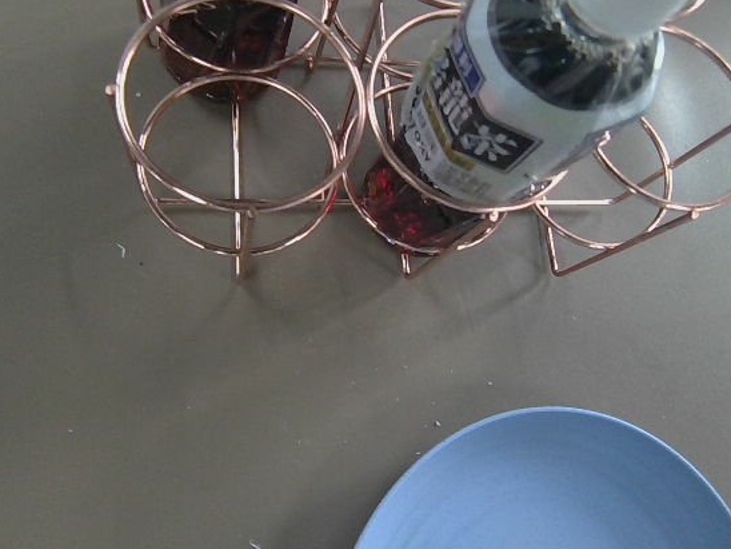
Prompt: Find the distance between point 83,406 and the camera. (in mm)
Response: Approx. 289 millimeters.

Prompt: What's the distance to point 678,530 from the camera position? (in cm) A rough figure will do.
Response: Approx. 33 centimeters.

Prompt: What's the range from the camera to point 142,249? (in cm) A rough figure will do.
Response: Approx. 31 centimeters.

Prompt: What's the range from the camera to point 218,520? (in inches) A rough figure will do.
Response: Approx. 11 inches.

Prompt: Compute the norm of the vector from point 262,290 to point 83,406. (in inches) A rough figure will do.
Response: Approx. 4 inches.

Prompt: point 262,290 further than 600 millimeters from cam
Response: No.

